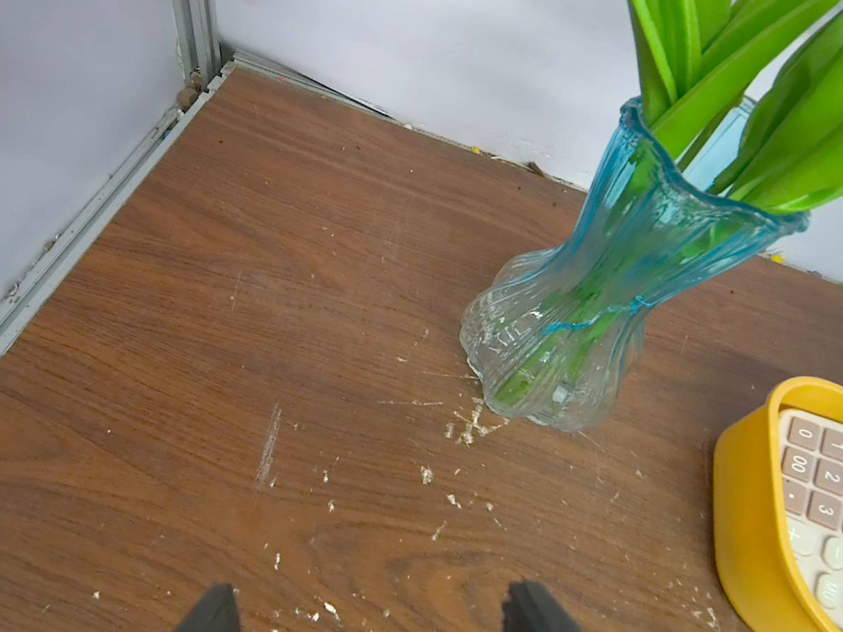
Does the left half of the photo contain less or more of the vase than the right half?
less
Would the vase be in the half of this photo touching the neighbouring image if the neighbour went on the left?
no
